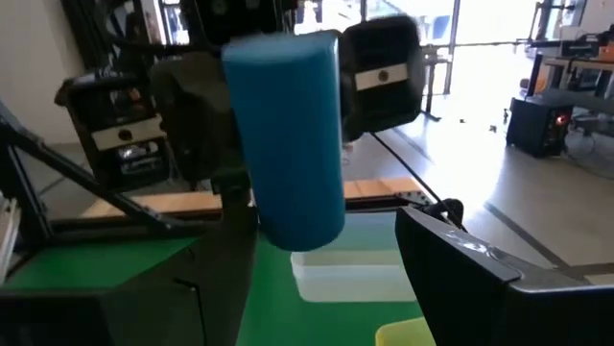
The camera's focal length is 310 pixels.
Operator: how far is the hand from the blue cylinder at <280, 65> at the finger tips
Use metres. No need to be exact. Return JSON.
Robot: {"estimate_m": 0.06}
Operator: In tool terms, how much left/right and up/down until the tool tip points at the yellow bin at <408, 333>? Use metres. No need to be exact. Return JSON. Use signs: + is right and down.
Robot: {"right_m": 0.09, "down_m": 0.20}
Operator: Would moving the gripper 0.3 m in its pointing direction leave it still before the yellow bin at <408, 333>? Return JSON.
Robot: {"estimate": false}
